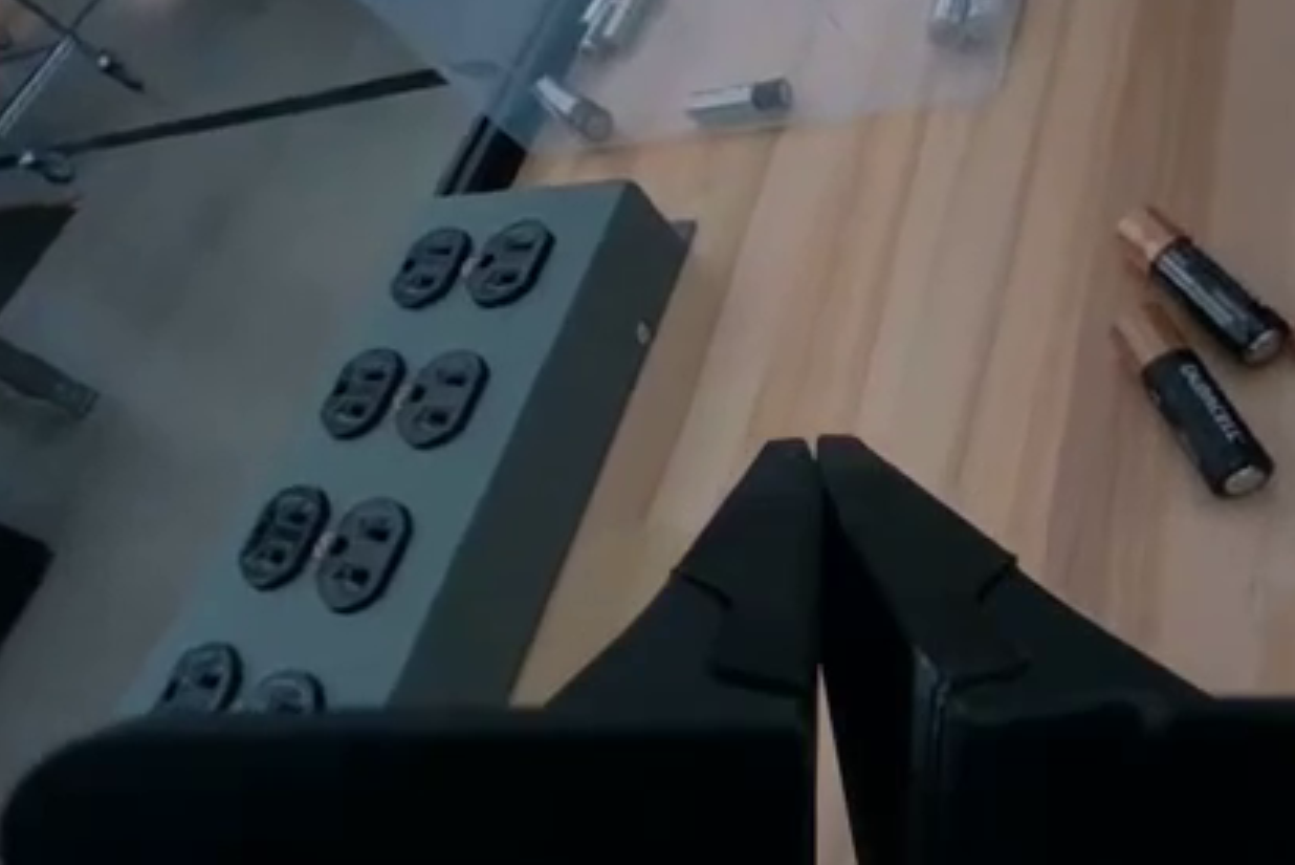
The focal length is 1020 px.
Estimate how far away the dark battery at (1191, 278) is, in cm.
25.4
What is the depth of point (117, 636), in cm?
180.1
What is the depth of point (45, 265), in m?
2.994
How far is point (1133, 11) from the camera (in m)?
0.316
